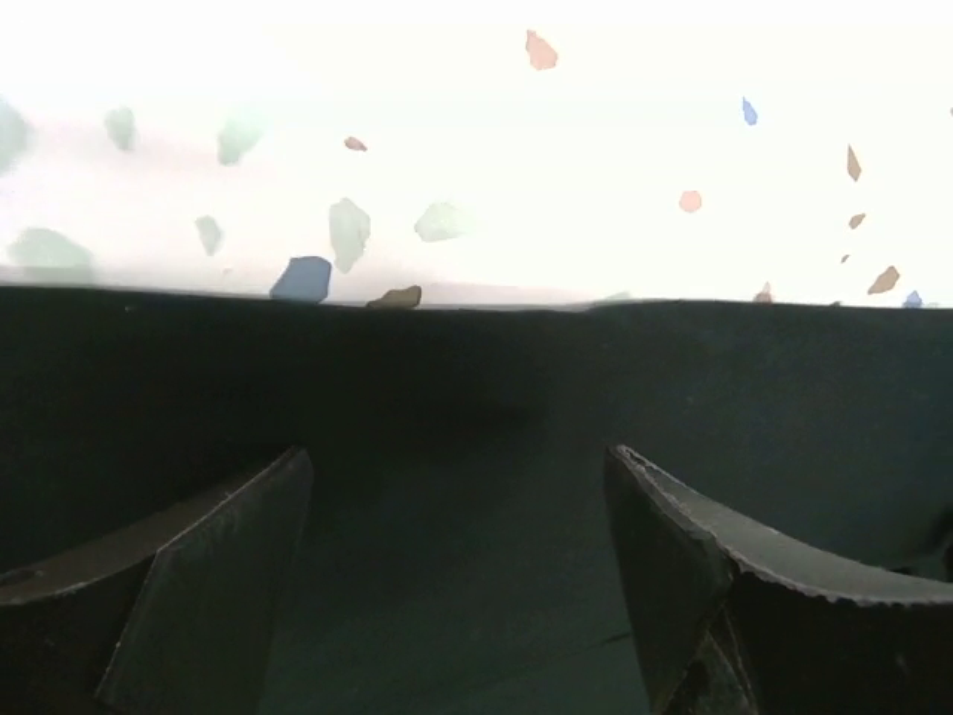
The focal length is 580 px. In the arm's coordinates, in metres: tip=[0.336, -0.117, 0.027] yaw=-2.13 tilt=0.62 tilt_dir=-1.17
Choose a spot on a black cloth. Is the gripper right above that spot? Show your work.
Black cloth: at (477, 388)
Where the gripper would land: (431, 428)
Gap right in the picture ≈ 0.013 m
Gap up in the picture ≈ 0.011 m
Picture right, in the arm's axes = (cos(yaw), sin(yaw)) = (cos(-2.13), sin(-2.13)) = (-0.531, -0.848)
Picture up, in the arm's axes = (-sin(yaw), cos(yaw)) = (0.848, -0.531)
Move = gap right × picture right + gap up × picture up = 0.013 × (-0.531, -0.848) + 0.011 × (0.848, -0.531) = (0.002, -0.017) m
Target = tip + move = (0.336, -0.117) + (0.002, -0.017) = (0.338, -0.134) m
Distance to move = √(0.002² + (-0.017)²) = 0.017 m
Lined up (within 0.02 m)? 0.017 < 0.02, so yes
